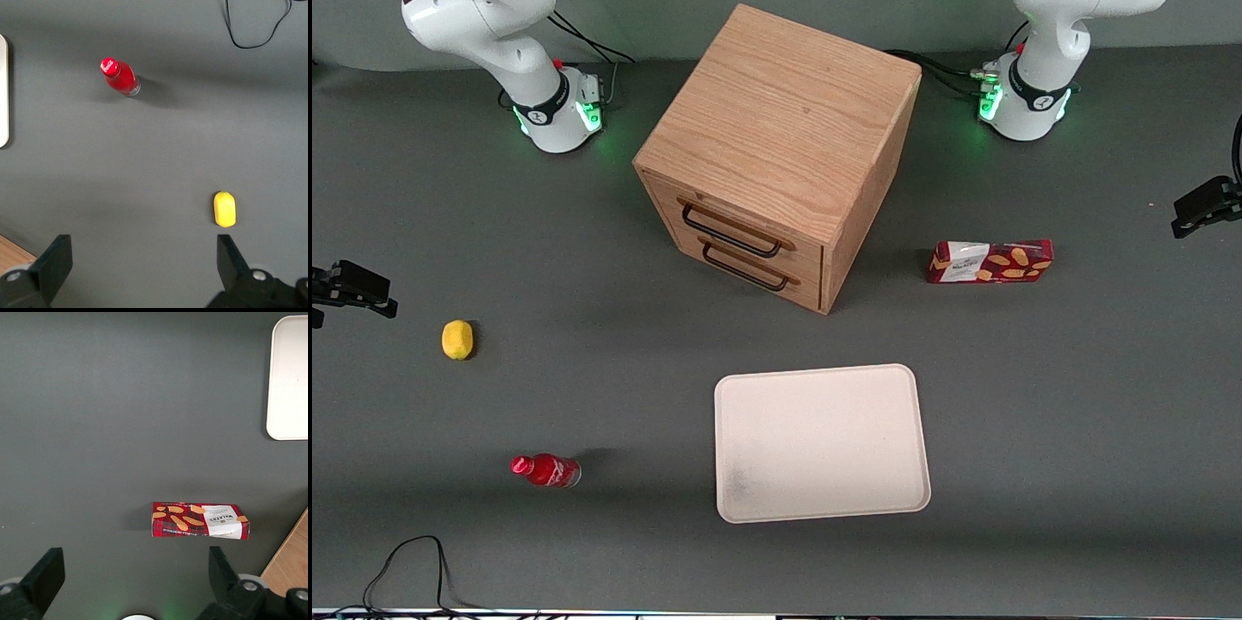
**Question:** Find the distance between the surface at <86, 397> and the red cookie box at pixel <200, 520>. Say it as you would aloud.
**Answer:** thirty-nine centimetres

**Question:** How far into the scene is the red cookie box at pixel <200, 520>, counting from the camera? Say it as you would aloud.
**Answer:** fifty-six centimetres

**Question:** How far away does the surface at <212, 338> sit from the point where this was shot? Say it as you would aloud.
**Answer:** fifty-five centimetres

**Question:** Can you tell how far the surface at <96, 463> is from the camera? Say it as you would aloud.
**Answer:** sixty-one centimetres

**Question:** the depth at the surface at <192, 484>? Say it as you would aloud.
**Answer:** sixty-two centimetres

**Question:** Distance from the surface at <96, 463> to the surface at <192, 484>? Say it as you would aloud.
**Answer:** twenty-four centimetres

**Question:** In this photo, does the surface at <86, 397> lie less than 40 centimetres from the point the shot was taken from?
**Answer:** no

